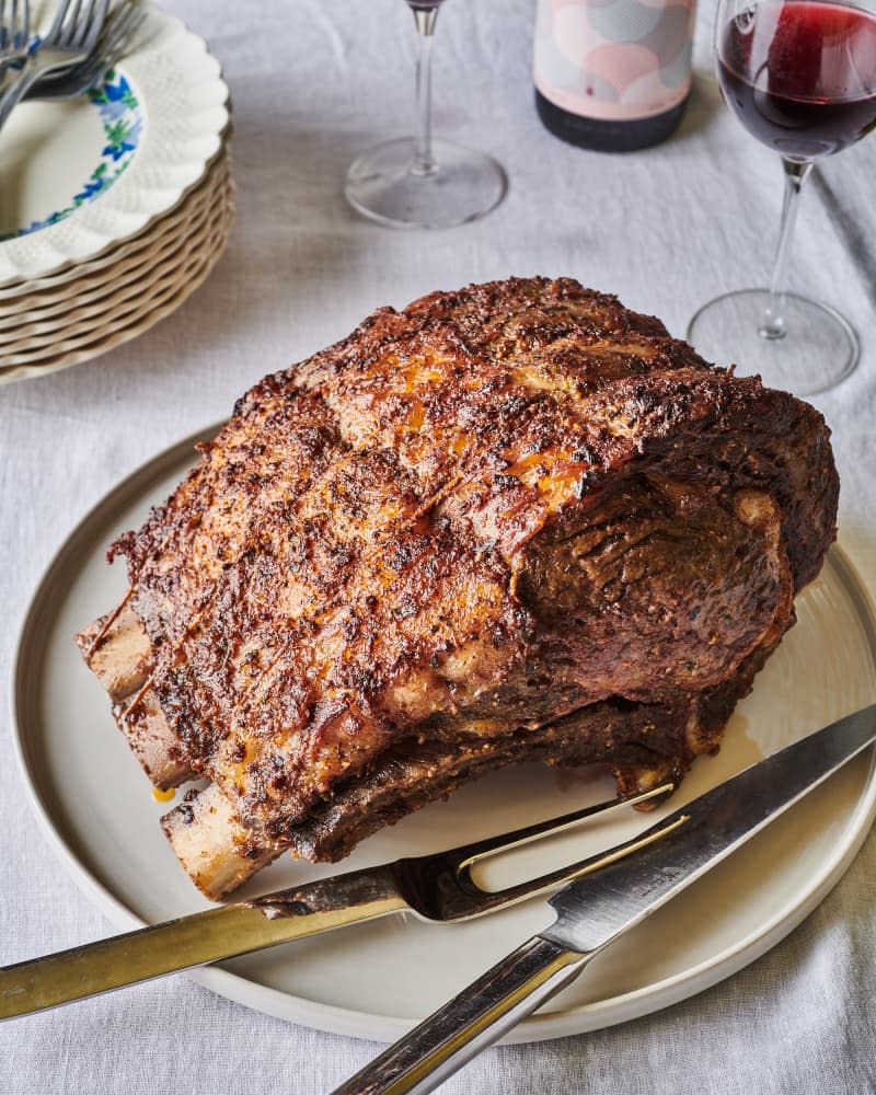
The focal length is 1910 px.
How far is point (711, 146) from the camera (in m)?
0.946
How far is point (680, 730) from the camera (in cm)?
61.9
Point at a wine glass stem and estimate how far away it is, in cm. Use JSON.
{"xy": [784, 251], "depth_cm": 82.9}
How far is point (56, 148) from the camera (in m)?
0.861
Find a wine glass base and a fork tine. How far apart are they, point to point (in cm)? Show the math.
Wine glass base: pixel (782, 357), depth ~ 84.0 cm
Fork tine: pixel (563, 873), depth ~ 59.7 cm
Gap across the image ~ 21.7 cm
Depth gap = 84.0 - 59.7 = 24.3 cm
Total distance = sqrt(gap across the image**2 + depth gap**2) = sqrt(21.7**2 + 24.3**2) = 32.6 cm
